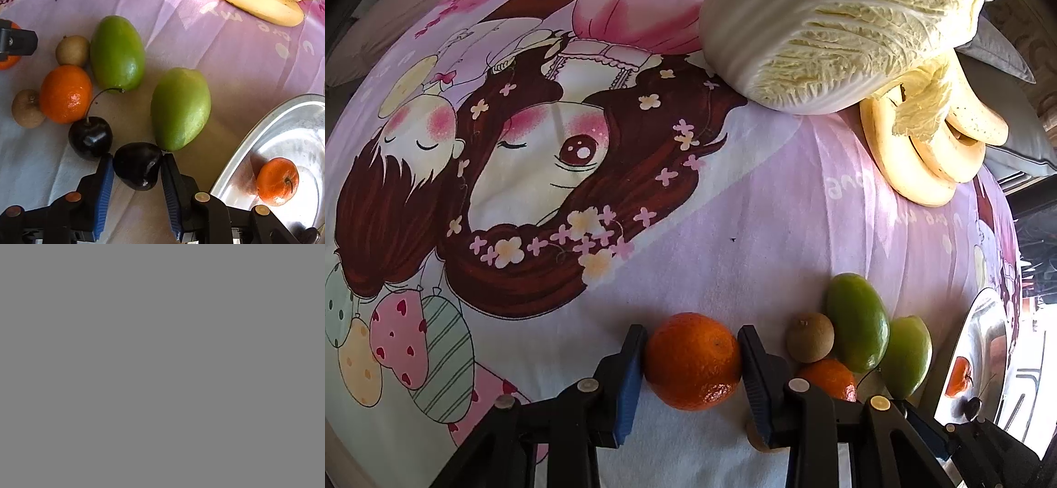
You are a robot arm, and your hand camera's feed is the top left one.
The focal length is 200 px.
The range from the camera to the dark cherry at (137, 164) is 10.8 centimeters.
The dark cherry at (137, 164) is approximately 2.7 centimeters in width.
